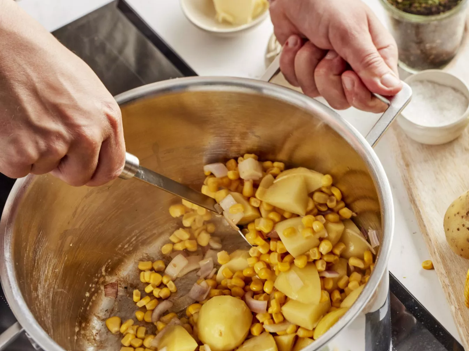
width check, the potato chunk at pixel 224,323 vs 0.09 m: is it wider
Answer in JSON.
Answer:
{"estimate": false}
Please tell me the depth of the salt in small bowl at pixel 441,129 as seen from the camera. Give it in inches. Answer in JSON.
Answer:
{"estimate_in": 30.0}
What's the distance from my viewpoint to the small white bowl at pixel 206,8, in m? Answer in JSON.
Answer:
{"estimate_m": 0.877}
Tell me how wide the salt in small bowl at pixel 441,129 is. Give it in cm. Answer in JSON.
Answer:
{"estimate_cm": 6.3}
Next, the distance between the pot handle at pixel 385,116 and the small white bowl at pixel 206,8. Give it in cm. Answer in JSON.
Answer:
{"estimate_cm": 27.8}
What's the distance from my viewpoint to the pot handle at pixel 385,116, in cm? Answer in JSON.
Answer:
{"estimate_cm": 67.6}
